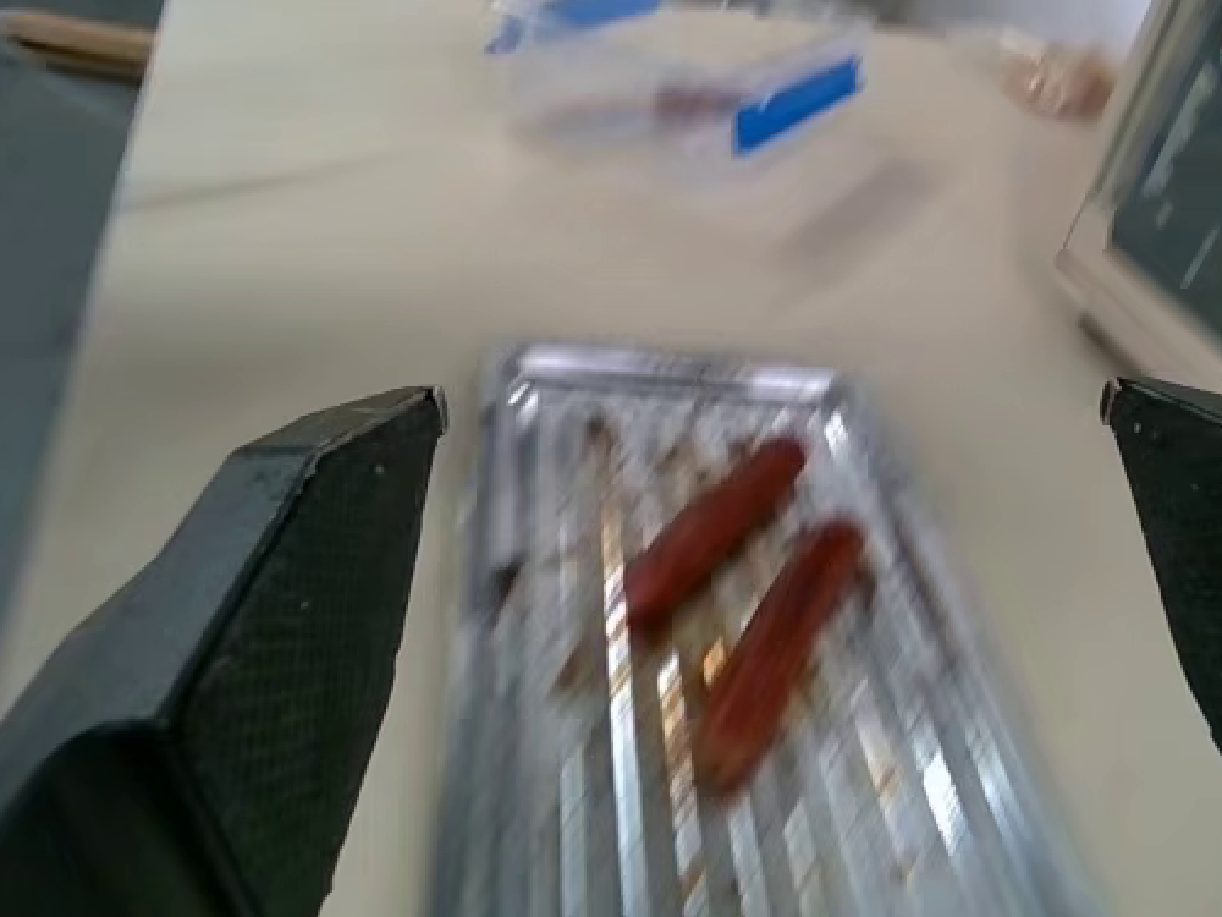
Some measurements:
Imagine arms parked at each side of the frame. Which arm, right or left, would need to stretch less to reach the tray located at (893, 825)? Right.
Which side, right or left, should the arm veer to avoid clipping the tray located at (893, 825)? Left.
